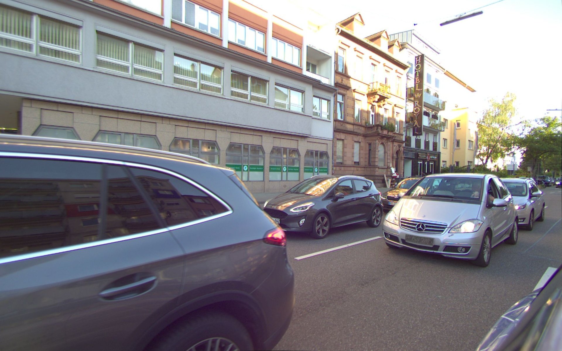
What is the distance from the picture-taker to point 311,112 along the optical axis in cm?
2165

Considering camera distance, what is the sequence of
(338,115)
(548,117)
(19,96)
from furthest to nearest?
(548,117) → (338,115) → (19,96)

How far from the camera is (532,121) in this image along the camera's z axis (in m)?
42.2

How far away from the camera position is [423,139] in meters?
36.2

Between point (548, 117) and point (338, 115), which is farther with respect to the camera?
point (548, 117)

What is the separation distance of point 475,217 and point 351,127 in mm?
21672

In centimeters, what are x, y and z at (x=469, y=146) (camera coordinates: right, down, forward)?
(2752, -350, 4165)

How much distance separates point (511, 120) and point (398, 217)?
46.7m

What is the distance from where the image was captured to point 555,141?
1588 inches

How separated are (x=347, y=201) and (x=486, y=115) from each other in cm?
4767

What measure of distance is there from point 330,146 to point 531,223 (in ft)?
52.7

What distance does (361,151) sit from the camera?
2713 centimetres

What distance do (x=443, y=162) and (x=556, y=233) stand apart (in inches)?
1456

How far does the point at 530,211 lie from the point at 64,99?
16.6 meters

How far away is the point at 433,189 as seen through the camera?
23.2ft

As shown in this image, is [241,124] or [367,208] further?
[241,124]

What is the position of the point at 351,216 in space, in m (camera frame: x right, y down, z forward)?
(1.95, 1.12, 7.61)

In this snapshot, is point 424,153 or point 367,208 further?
point 424,153

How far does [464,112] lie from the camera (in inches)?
1641

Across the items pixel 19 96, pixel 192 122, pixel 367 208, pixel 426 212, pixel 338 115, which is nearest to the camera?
pixel 426 212

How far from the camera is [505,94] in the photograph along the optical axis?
148 ft

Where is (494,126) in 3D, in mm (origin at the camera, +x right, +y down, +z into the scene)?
(31529, -6347, 42209)

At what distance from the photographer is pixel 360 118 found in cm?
2709
